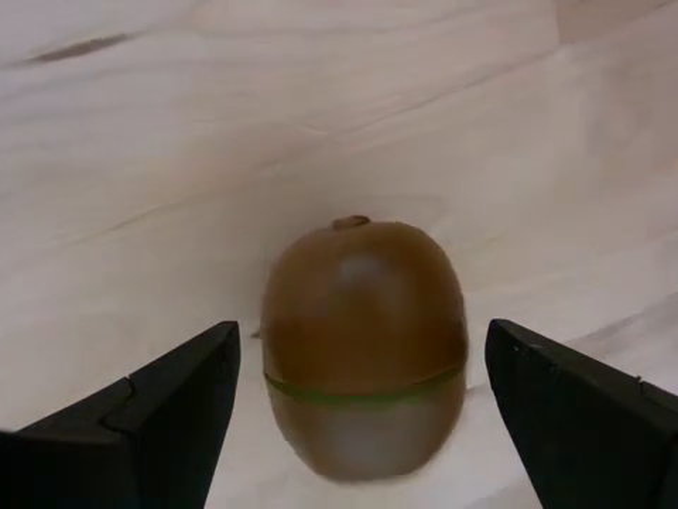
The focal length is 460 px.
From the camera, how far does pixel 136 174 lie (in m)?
0.116

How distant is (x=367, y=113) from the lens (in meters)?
0.127

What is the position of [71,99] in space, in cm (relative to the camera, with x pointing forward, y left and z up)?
(10.8, 6.6, 3.8)

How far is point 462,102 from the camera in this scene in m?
0.132

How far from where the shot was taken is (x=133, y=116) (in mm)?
112

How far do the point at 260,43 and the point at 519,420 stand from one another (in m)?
0.103

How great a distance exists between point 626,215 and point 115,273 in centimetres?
16.0

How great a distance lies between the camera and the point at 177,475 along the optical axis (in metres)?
0.067

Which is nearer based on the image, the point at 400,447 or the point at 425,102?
the point at 400,447

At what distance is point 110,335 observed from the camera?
12.5cm

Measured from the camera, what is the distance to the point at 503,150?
0.139 metres

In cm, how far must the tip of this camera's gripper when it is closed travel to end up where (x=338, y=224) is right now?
2.8

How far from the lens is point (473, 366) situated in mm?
97

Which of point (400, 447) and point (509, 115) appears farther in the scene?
point (509, 115)

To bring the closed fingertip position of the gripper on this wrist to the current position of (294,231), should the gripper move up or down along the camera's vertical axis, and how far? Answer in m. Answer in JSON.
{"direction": "up", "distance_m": 0.027}

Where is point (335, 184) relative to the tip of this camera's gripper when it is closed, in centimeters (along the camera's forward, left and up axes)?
(2.0, 0.4, 4.0)

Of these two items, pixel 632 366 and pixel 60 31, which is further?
pixel 632 366

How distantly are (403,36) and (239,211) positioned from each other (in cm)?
6.4

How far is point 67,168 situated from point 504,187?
123 mm

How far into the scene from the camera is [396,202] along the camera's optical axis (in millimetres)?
135

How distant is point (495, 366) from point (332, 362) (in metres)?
0.031

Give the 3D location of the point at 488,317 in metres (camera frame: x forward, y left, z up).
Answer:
(0.153, -0.048, -0.021)

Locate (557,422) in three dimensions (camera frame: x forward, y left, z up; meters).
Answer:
(0.074, -0.034, -0.026)

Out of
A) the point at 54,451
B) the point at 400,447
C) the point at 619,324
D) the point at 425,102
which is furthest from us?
the point at 619,324

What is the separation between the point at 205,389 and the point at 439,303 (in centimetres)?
5.2

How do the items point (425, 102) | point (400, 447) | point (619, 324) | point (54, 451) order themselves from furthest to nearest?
1. point (619, 324)
2. point (425, 102)
3. point (400, 447)
4. point (54, 451)

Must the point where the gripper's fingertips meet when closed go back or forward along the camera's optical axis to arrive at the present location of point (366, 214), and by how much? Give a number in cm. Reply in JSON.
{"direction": "forward", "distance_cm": 2.4}
